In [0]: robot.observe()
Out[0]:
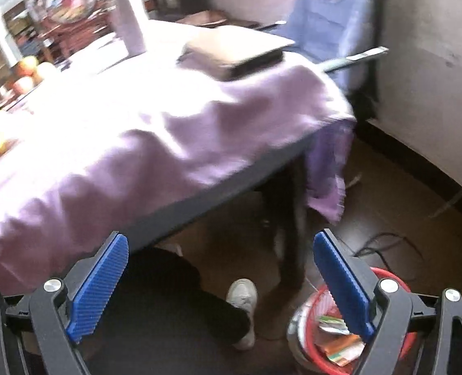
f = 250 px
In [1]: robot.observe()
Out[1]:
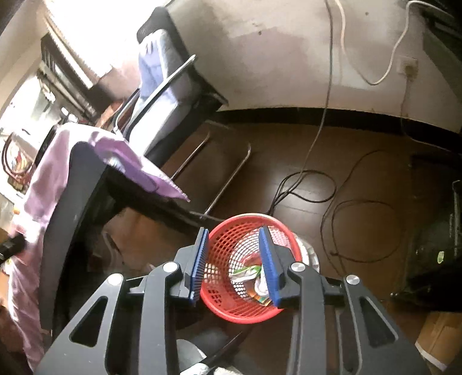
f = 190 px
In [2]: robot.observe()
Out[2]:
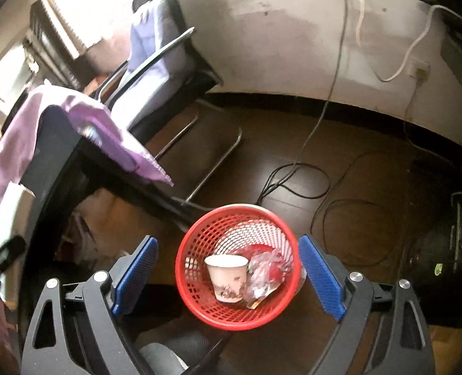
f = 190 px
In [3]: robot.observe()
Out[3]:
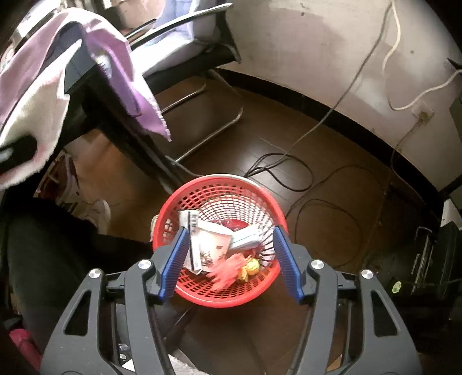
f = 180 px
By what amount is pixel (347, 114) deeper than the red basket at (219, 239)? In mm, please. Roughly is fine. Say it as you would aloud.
three hundred eighty-three millimetres
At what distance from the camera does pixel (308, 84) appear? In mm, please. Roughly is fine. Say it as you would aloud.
six hundred ninety-nine millimetres
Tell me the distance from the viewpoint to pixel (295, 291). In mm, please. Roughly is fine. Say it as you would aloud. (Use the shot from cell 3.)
sixty-six millimetres
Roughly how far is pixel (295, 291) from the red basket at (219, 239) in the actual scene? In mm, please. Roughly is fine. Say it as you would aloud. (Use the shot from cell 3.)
two hundred twenty-nine millimetres
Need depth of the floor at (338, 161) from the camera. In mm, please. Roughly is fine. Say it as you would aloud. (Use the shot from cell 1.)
seven hundred forty-two millimetres
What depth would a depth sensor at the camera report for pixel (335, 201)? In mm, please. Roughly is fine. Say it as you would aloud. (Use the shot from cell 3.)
six hundred fifty-four millimetres
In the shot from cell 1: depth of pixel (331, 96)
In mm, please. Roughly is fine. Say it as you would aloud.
six hundred eighty-seven millimetres
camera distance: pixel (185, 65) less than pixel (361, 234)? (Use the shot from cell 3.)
yes
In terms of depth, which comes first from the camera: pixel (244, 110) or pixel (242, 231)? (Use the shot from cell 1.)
pixel (242, 231)
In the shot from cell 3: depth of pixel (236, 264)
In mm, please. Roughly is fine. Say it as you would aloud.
two hundred eighty-one millimetres
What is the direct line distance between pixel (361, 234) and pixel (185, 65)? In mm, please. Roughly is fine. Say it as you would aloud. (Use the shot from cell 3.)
nine hundred thirty-one millimetres
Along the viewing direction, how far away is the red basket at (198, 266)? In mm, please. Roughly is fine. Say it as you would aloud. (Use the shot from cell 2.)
three hundred forty-two millimetres
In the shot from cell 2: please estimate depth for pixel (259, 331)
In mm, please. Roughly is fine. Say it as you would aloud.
five hundred forty millimetres
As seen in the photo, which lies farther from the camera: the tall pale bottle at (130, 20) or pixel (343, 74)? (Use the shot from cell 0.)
pixel (343, 74)
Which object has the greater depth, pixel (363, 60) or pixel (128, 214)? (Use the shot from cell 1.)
pixel (128, 214)
